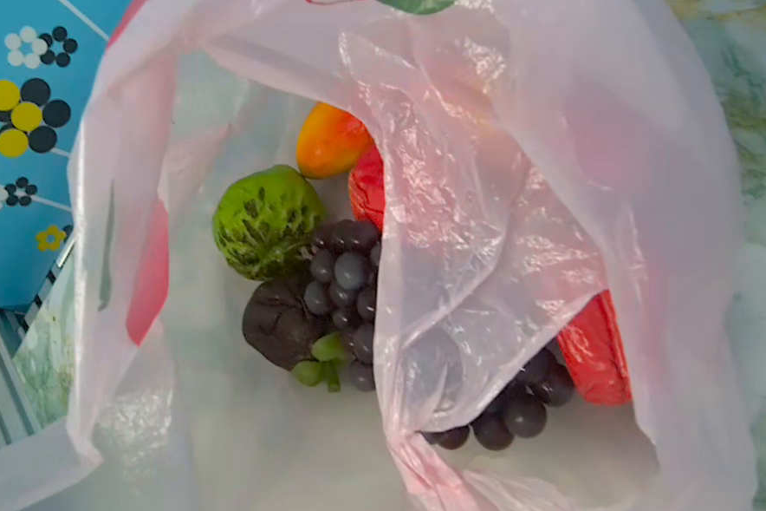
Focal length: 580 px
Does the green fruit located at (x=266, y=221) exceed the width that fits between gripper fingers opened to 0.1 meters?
no
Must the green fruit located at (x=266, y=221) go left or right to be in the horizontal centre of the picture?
right
